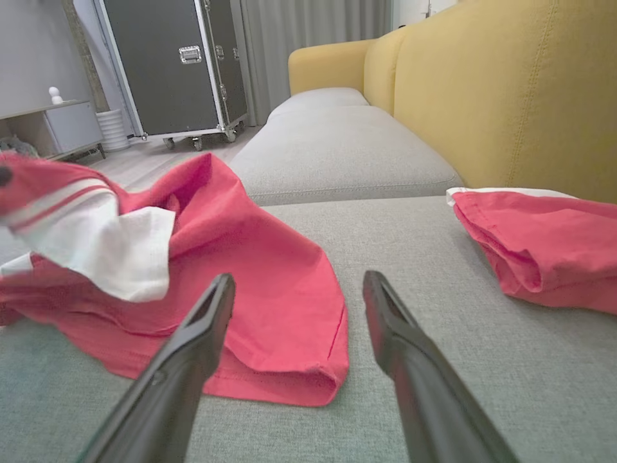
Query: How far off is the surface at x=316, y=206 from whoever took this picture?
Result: The surface at x=316, y=206 lies at roughly 45.0 centimeters from the camera.
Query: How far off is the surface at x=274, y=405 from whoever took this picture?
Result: The surface at x=274, y=405 lies at roughly 17.7 centimeters from the camera.
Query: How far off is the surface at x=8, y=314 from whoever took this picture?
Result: The surface at x=8, y=314 lies at roughly 24.8 centimeters from the camera.
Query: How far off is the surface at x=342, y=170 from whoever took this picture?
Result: The surface at x=342, y=170 lies at roughly 66.0 centimeters from the camera.
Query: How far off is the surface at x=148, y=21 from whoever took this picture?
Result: The surface at x=148, y=21 lies at roughly 226.2 centimeters from the camera.
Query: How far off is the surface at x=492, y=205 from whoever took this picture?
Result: The surface at x=492, y=205 lies at roughly 30.3 centimeters from the camera.
